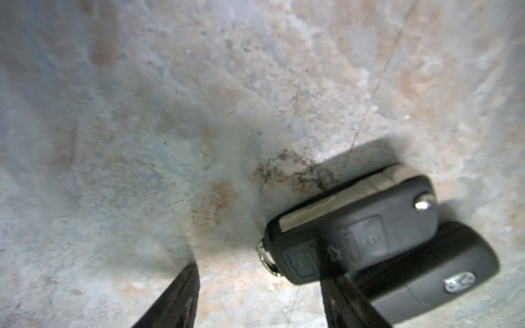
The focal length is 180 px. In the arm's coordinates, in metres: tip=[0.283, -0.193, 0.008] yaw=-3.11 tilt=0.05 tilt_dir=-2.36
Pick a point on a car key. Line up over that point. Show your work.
Car key: pixel (369, 216)
Going straight down, the gripper lands at: (259, 268)
Error right in the image ≈ 0.037 m
Error up in the image ≈ 0.044 m
Image right, in the arm's axes = (cos(yaw), sin(yaw)) = (cos(-3.11), sin(-3.11)) = (-1.000, -0.032)
Image up, in the arm's axes = (-sin(yaw), cos(yaw)) = (0.032, -1.000)
Move = error right * image right + error up * image up = 0.037 * (-1.000, -0.032) + 0.044 * (0.032, -1.000) = (-0.036, -0.045) m
New position = tip + move = (0.283, -0.193) + (-0.036, -0.045) = (0.247, -0.238) m
Length of the move = sqrt((-0.036)^2 + (-0.045)^2) = 0.058 m
Lined up before the move (within 0.02 m)? 0.058 >= 0.02, so no
